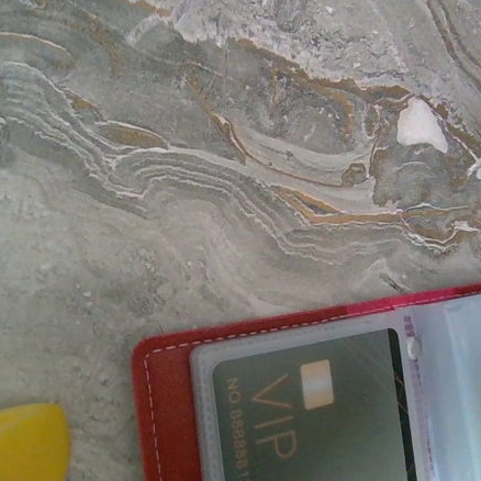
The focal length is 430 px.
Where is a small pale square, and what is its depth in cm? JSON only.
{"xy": [315, 373], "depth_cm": 10.9}
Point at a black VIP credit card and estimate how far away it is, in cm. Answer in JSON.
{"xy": [313, 423], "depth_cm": 10.7}
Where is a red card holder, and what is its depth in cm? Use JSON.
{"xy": [161, 357], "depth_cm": 9.8}
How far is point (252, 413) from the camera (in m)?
0.101
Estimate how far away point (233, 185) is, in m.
0.116
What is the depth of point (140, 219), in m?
0.106
